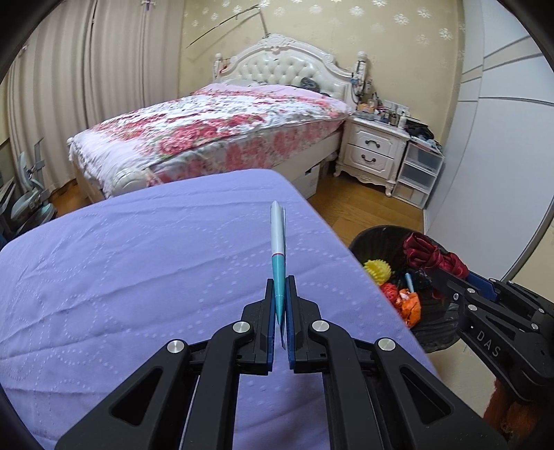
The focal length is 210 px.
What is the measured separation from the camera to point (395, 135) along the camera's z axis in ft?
4.327

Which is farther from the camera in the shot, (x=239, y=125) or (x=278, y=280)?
(x=239, y=125)

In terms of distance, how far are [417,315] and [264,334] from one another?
369 mm

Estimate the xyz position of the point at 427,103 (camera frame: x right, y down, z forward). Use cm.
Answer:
(132.7, -116.7, 129.6)

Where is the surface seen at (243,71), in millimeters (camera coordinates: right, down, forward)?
(-426, -1889, 1928)

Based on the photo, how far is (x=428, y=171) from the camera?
1342mm

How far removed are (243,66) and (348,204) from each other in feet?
6.631

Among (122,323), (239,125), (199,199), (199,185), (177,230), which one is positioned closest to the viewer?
(122,323)

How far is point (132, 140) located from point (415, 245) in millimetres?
751

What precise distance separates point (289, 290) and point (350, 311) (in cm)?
10.3

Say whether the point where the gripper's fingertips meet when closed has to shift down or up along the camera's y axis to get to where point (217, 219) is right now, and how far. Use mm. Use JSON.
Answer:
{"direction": "up", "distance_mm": 51}

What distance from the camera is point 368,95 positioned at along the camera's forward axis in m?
1.538

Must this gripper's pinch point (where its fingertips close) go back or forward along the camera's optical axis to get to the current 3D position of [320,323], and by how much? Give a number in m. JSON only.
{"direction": "back", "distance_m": 0.055}

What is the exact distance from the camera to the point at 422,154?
1.321 meters

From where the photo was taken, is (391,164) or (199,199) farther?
(391,164)

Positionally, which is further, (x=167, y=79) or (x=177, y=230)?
(x=167, y=79)

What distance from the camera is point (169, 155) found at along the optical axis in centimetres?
47.6

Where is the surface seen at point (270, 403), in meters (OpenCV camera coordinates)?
(-0.007, 0.121, 0.115)

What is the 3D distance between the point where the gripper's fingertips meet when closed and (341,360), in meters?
0.077

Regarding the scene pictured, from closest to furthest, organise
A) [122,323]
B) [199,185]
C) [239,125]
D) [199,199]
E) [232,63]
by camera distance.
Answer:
[122,323], [199,199], [199,185], [239,125], [232,63]

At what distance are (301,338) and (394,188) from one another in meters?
1.845

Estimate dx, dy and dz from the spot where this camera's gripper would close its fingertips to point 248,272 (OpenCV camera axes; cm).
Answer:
(-3.1, 0.4, 7.4)

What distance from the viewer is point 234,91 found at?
5.615 ft

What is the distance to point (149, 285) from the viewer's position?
18.0 cm

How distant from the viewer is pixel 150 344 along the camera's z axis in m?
0.136

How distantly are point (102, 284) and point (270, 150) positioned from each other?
79.3 cm

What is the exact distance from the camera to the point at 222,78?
6.924 ft
